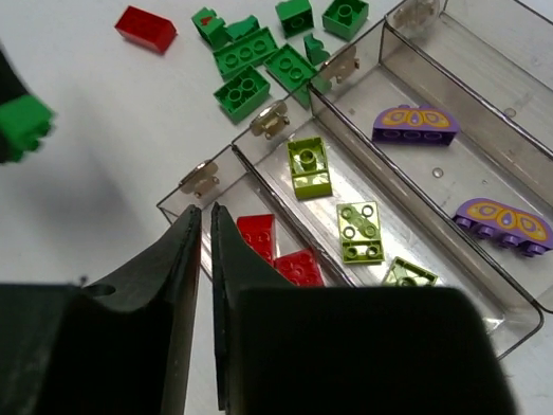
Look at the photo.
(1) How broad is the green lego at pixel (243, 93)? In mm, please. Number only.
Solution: 51
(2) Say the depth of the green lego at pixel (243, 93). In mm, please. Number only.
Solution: 405
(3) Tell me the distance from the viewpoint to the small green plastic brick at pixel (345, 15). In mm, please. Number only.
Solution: 405
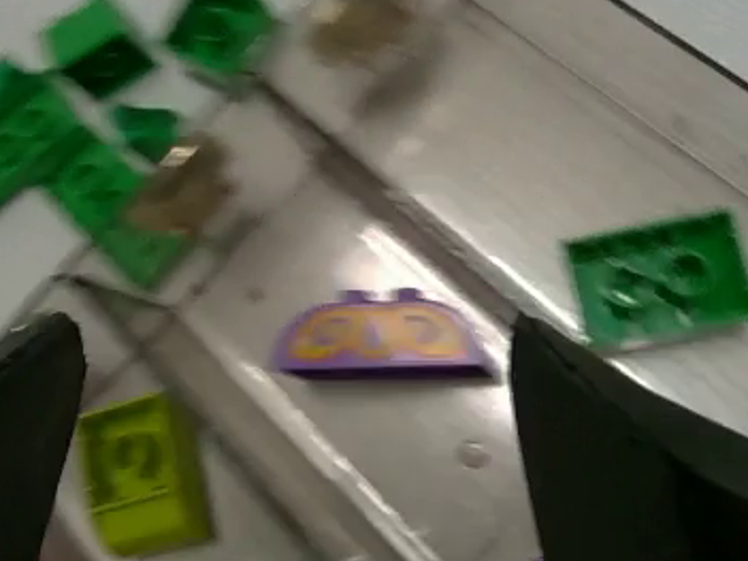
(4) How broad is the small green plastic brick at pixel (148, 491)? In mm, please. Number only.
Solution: 35
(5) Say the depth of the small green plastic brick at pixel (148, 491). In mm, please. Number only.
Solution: 263
